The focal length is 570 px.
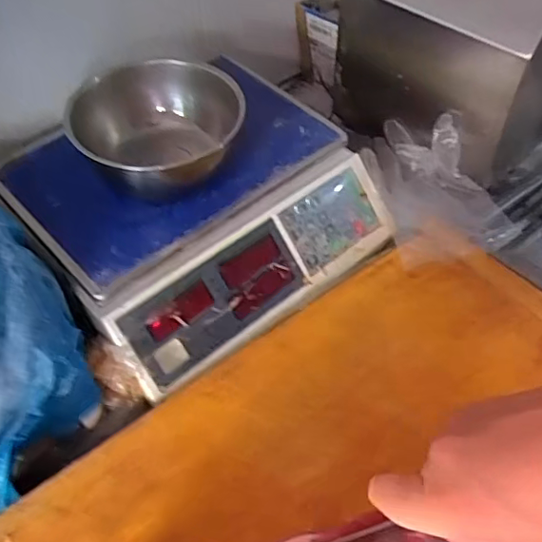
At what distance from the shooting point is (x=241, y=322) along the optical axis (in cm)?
55.7

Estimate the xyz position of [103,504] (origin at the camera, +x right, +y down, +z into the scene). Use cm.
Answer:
(-13.1, 18.3, 44.3)

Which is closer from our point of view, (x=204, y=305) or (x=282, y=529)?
(x=282, y=529)

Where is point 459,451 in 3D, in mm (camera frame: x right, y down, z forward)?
(100, 95, 300)

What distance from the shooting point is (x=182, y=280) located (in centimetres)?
52.8

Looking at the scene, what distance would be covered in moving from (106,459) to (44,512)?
5.8cm

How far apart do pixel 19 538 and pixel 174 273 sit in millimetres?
244

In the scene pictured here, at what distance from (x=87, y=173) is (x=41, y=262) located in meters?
0.123

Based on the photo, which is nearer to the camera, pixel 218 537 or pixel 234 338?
pixel 218 537

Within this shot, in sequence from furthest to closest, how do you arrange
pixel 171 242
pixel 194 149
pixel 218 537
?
pixel 194 149
pixel 171 242
pixel 218 537

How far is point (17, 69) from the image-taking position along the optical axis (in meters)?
1.045

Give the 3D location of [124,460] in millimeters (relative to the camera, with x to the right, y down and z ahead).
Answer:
(-120, 155, 463)

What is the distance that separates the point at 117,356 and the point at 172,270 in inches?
3.56

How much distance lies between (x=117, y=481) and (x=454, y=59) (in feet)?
2.099

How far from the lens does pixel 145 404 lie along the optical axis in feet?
1.747

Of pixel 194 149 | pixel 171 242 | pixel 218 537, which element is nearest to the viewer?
pixel 218 537

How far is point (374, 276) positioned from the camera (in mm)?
595

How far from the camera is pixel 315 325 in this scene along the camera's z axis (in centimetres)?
55.3

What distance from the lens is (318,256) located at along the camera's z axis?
1.996 ft

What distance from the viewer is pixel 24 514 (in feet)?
1.442

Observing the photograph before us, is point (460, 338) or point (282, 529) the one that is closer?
point (282, 529)

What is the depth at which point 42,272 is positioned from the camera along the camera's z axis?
490mm

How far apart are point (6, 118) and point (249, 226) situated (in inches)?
30.32
